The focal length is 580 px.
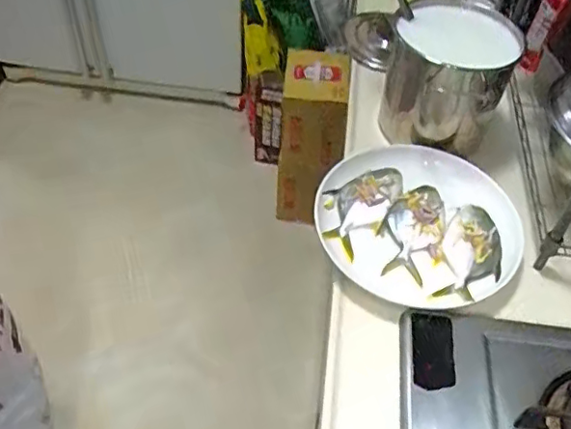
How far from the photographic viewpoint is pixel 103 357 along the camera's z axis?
153.5cm

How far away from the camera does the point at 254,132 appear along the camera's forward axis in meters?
2.037

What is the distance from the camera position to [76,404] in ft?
4.741

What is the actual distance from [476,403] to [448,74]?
1.523 ft

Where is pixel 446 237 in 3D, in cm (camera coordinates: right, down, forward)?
(22.7, 3.2, 81.1)

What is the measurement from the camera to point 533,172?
2.887ft

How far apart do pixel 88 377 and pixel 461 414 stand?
3.569 feet

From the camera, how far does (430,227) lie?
0.819 metres

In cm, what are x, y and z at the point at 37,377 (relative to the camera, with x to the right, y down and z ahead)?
(-52.5, 34.4, 129.9)

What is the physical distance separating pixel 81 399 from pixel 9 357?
301mm

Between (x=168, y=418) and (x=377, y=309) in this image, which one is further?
(x=168, y=418)

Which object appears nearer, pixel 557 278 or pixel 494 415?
pixel 494 415

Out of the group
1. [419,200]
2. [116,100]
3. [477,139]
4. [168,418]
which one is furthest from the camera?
[116,100]

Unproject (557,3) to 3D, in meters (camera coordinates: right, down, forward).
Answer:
(0.466, -0.362, 0.952)

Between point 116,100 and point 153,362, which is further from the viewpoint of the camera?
point 116,100

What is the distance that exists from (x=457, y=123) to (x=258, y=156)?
116.5 centimetres

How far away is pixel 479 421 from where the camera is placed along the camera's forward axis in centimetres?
65.4

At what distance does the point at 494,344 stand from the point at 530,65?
535 mm

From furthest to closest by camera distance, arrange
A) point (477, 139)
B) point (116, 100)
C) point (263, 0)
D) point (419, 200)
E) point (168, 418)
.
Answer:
point (116, 100) > point (263, 0) > point (168, 418) > point (477, 139) > point (419, 200)

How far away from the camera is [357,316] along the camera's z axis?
2.463 feet

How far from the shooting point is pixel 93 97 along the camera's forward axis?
235.5cm

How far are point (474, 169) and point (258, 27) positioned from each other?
1108mm

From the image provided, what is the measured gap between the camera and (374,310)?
0.754 m
